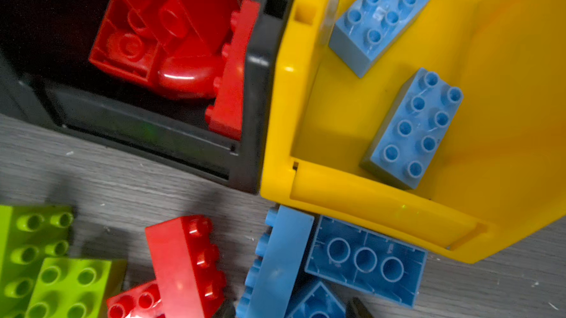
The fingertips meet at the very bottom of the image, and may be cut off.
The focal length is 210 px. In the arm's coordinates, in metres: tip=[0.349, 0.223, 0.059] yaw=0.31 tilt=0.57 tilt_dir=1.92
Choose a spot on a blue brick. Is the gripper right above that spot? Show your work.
Blue brick: at (398, 155)
Spot straight below the gripper: (292, 295)
Gap right in the image ≈ 0.060 m
Gap up in the image ≈ 0.068 m
Image right, in the arm's axes = (cos(yaw), sin(yaw)) = (cos(0.31), sin(0.31)) = (0.952, 0.305)
Image up, in the arm's axes = (-sin(yaw), cos(yaw)) = (-0.305, 0.952)
Move = gap right × image right + gap up × image up = 0.060 × (0.952, 0.305) + 0.068 × (-0.305, 0.952) = (0.036, 0.083) m
Target = tip + move = (0.349, 0.223) + (0.036, 0.083) = (0.385, 0.306) m
Distance to move = √(0.036² + 0.083²) = 0.090 m
Lined up (within 0.02 m)? 0.090 ≥ 0.02, so no
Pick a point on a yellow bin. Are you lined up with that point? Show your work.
Yellow bin: at (521, 163)
Spot straight below the gripper: (292, 295)
Gap right in the image ≈ 0.103 m
Gap up in the image ≈ 0.059 m
Image right, in the arm's axes = (cos(yaw), sin(yaw)) = (cos(0.31), sin(0.31)) = (0.952, 0.305)
Image up, in the arm's axes = (-sin(yaw), cos(yaw)) = (-0.305, 0.952)
Move = gap right × image right + gap up × image up = 0.103 × (0.952, 0.305) + 0.059 × (-0.305, 0.952) = (0.080, 0.088) m
Target = tip + move = (0.349, 0.223) + (0.080, 0.088) = (0.429, 0.311) m
Distance to move = √(0.080² + 0.088²) = 0.119 m
Lined up (within 0.02 m)? 0.119 ≥ 0.02, so no
